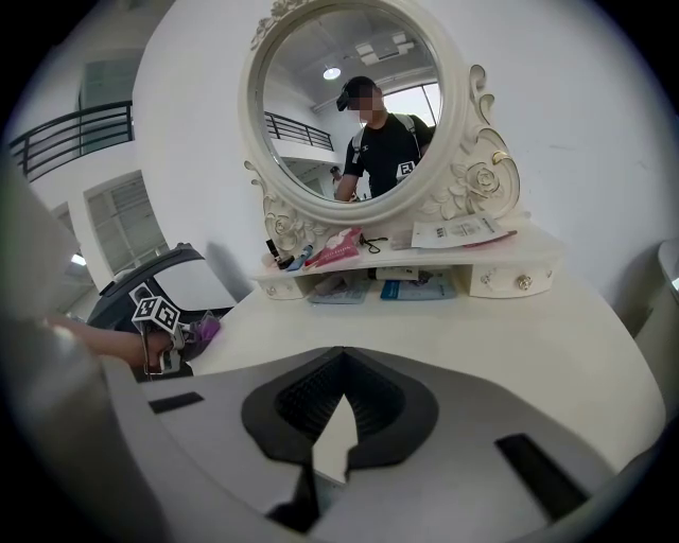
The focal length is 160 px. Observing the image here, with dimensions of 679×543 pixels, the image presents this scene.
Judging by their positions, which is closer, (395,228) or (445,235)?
(445,235)

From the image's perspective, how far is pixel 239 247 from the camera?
657 mm

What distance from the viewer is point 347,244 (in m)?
0.310

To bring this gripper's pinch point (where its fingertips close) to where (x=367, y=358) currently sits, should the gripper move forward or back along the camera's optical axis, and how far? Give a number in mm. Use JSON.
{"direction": "back", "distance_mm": 20}

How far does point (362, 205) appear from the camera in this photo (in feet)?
1.106

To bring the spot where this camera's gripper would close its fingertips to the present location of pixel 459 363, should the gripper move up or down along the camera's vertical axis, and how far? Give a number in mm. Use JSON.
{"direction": "down", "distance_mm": 69}

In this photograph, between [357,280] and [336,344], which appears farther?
[357,280]

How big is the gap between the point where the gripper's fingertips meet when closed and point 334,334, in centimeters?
19.0

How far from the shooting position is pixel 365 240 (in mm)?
364

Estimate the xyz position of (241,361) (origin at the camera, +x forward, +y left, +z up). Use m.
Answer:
(0.281, 0.218, -0.195)

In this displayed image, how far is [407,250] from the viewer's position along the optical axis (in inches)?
11.03

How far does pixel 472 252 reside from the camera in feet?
0.680

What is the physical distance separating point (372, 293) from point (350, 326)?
98 millimetres

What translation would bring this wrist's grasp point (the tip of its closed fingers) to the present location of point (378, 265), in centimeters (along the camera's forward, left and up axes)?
(18.0, -7.0, 6.1)

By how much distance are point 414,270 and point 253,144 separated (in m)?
0.543

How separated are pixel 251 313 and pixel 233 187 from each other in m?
0.454

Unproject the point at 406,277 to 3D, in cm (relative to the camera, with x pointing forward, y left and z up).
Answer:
(34.8, -14.3, -1.7)

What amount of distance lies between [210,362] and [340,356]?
414 mm

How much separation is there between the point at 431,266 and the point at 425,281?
49mm

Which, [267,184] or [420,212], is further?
[267,184]

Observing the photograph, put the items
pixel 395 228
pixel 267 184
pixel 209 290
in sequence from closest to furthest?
pixel 395 228 → pixel 267 184 → pixel 209 290

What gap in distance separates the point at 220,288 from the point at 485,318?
90.6 centimetres

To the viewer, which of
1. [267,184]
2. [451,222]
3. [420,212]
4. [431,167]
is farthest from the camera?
[267,184]

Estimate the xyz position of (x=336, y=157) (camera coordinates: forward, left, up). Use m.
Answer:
(4.554, 0.217, 3.634)

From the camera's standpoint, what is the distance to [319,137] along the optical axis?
415.6 cm

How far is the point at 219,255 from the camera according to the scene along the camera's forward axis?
76.6 centimetres

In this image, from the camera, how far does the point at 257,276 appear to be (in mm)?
440
